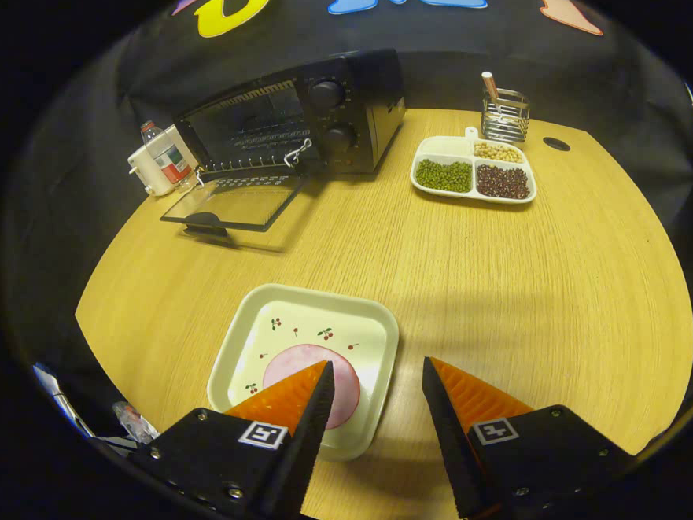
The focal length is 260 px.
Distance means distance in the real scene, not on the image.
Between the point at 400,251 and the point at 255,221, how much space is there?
0.15 m

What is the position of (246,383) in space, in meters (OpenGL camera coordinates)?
(-0.089, -0.118, -0.178)

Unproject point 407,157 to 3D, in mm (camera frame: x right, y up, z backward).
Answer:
(85, 168, -326)

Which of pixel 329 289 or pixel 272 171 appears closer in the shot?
pixel 329 289

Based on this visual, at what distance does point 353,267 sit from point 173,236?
0.35 metres

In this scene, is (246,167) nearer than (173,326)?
No

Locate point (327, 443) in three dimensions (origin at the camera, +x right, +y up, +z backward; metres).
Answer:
(-0.020, -0.154, -0.139)

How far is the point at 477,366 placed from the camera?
0.15 metres

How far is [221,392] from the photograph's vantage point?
16.8 centimetres

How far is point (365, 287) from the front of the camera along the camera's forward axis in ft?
0.70

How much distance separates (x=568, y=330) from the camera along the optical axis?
0.13m

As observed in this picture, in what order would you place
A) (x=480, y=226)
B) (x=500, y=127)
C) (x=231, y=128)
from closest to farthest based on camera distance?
(x=480, y=226), (x=500, y=127), (x=231, y=128)

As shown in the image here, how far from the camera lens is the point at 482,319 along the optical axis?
16.7 cm

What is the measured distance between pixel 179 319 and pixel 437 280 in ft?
0.95

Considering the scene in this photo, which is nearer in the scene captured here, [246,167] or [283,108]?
[246,167]

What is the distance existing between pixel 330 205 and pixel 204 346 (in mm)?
234

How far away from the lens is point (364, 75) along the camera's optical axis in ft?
0.65

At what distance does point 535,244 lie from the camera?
189mm

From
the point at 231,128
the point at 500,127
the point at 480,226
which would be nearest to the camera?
the point at 480,226

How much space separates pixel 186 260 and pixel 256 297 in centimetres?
18.4

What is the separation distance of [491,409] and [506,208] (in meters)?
0.23

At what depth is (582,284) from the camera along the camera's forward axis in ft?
0.48

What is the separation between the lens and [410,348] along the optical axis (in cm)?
17.1
